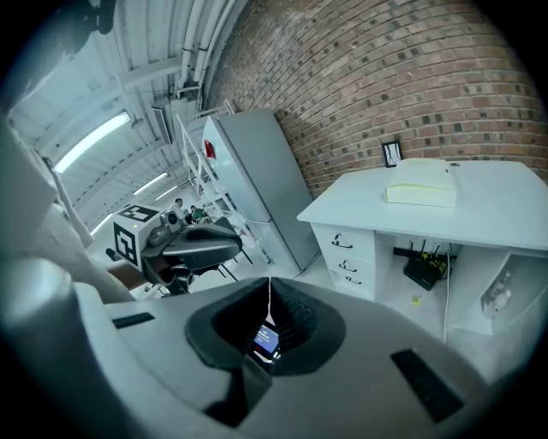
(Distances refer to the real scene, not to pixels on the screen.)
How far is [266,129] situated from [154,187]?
4405 millimetres

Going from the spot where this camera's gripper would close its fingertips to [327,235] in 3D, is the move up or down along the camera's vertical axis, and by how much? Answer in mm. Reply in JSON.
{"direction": "down", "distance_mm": 49}

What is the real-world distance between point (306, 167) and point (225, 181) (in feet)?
2.478

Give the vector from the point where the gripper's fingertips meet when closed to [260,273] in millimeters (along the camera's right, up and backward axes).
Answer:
(-145, -668, -1435)

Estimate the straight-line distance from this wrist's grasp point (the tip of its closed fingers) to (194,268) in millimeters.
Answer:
110

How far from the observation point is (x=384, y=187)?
486 mm

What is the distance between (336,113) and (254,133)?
1.952 ft

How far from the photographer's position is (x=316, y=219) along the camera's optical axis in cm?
56.2

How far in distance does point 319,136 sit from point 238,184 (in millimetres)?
732

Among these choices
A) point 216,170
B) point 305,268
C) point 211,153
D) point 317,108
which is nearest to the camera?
point 317,108

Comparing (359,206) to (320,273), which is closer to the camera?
(359,206)

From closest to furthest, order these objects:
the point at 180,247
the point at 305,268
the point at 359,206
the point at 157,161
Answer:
the point at 180,247 → the point at 359,206 → the point at 305,268 → the point at 157,161

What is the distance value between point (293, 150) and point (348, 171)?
54.6 cm

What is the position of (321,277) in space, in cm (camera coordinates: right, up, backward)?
(45.1, -57.1, -109.1)

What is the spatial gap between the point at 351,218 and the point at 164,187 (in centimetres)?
494.5

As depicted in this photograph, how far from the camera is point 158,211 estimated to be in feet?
0.560

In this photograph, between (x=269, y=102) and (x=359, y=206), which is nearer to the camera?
(x=359, y=206)

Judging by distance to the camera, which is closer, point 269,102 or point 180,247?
point 180,247

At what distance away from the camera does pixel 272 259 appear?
4.940ft

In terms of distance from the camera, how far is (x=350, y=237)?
52.2 cm

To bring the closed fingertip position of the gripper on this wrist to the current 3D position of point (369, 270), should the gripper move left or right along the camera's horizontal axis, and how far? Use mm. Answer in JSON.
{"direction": "right", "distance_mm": 493}

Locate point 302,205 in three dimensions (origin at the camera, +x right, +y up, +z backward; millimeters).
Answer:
(276, 96, -1177)

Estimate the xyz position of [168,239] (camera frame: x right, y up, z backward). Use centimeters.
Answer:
(-15.1, -3.5, -15.6)

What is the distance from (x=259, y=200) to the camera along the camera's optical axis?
0.927m

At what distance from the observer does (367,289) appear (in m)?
0.628

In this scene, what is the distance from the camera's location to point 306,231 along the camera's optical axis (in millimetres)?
1225

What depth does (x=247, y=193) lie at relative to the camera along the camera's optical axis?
0.941 meters
